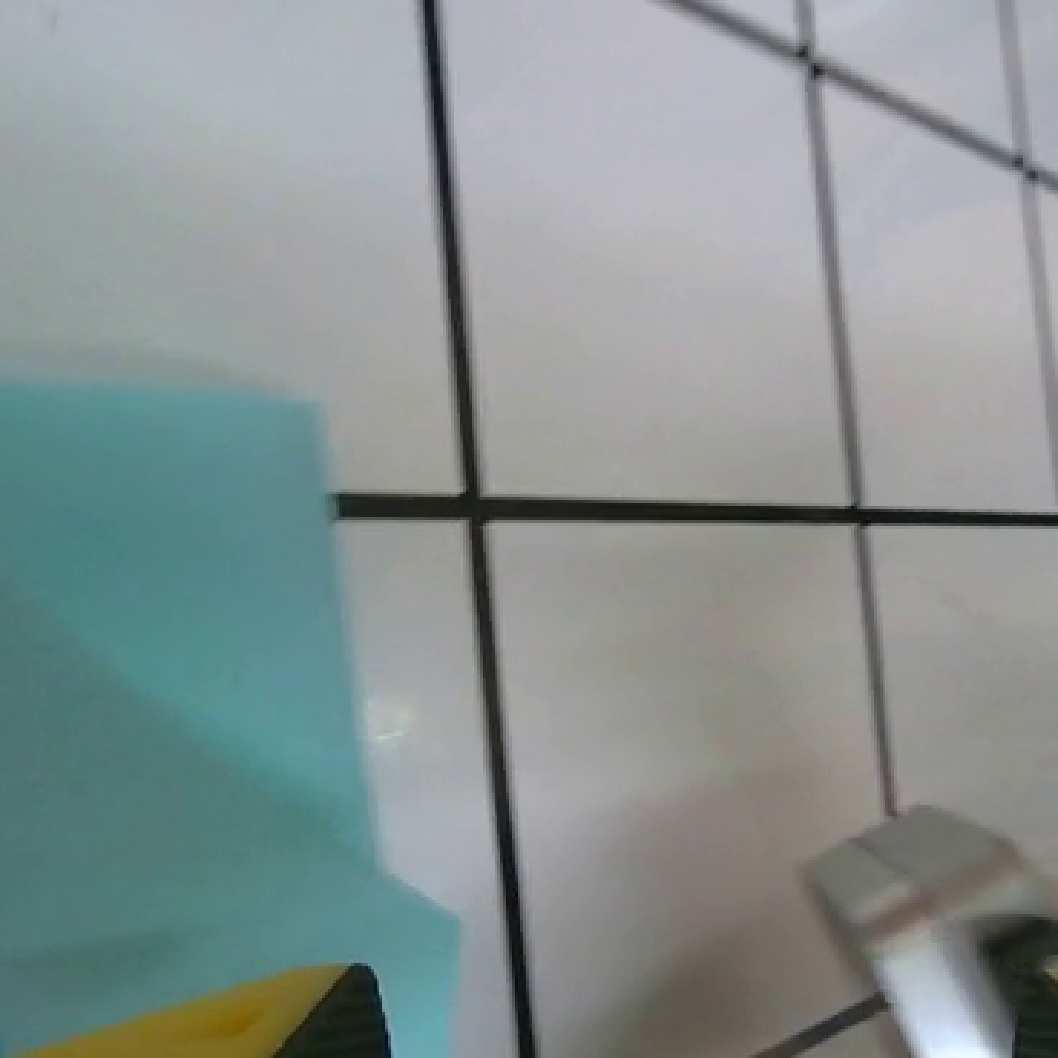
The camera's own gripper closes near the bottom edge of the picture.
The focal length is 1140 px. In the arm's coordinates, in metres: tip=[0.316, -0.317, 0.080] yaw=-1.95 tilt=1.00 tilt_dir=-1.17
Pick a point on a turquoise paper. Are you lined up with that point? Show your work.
Turquoise paper: pixel (67, 786)
Where the gripper would land if lowered straight down: (271, 943)
Gap right in the picture ≈ -0.026 m
Gap up in the picture ≈ 0.019 m
Picture right, in the arm's axes = (cos(yaw), sin(yaw)) = (cos(-1.95), sin(-1.95)) = (-0.370, -0.929)
Picture up, in the arm's axes = (-sin(yaw), cos(yaw)) = (0.929, -0.370)
Move = gap right × picture right + gap up × picture up = -0.026 × (-0.370, -0.929) + 0.019 × (0.929, -0.370) = (0.027, 0.017) m
Goal = tip + move = (0.316, -0.317) + (0.027, 0.017) = (0.343, -0.300) m
Distance to move = √(0.027² + 0.017²) = 0.032 m
Lined up (within 0.02 m)? 0.032 ≥ 0.02, so no
